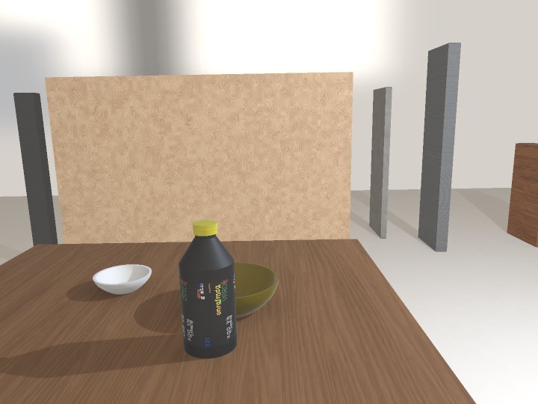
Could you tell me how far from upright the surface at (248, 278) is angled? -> approx. 36°
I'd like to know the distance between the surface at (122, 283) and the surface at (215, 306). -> approx. 26 centimetres
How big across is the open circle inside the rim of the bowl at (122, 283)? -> approx. 9 centimetres
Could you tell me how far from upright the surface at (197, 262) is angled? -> approx. 34°
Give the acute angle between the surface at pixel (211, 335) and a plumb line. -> approx. 0°
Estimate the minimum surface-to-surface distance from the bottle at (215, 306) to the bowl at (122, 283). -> approx. 18 centimetres
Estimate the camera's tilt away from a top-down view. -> approx. 78°
